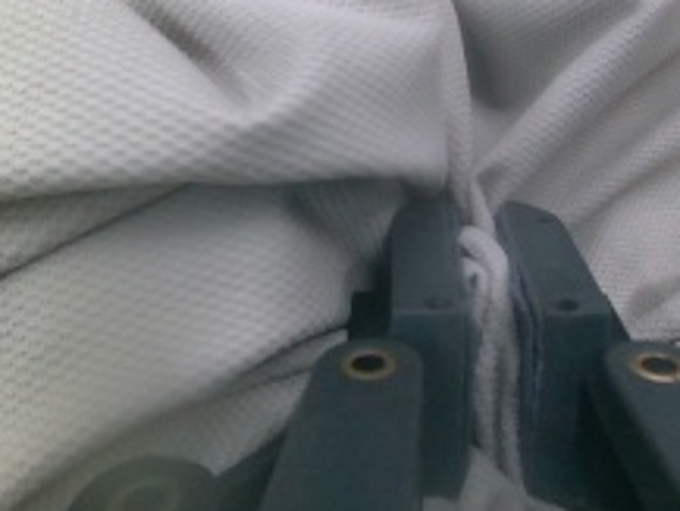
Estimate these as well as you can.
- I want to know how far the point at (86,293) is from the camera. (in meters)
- 0.081 meters
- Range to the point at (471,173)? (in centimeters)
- 10.9 centimeters
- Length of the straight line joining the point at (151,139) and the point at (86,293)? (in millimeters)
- 20 millimeters
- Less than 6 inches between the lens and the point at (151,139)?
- Yes
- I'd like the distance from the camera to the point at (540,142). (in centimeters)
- 12.0 centimeters
